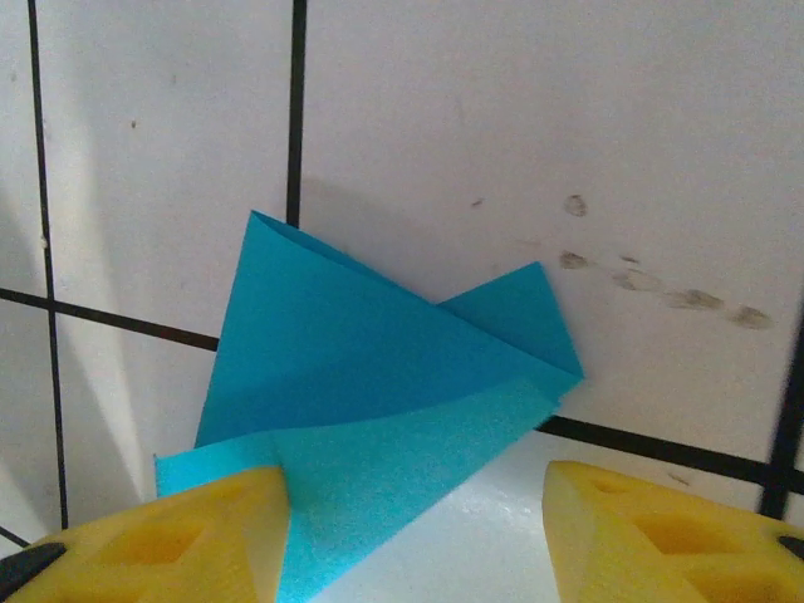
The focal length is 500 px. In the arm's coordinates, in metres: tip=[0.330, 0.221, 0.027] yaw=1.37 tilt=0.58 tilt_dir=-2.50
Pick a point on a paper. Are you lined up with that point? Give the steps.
Paper: pixel (381, 395)
Spot straight below the gripper: (420, 482)
Gap right in the image ≈ -0.009 m
Gap up in the image ≈ 0.016 m
Image right, in the arm's axes = (cos(yaw), sin(yaw)) = (cos(1.37), sin(1.37)) = (0.199, 0.980)
Image up, in the arm's axes = (-sin(yaw), cos(yaw)) = (-0.980, 0.199)
Move = gap right · image right + gap up · image up = -0.009 · (0.199, 0.980) + 0.016 · (-0.980, 0.199) = (-0.017, -0.006) m
Goal = tip + move = (0.330, 0.221) + (-0.017, -0.006) = (0.313, 0.215) m
Length of the move = √((-0.017)² + (-0.006)²) = 0.018 m
Lined up (within 0.02 m)? 0.018 < 0.02, so yes
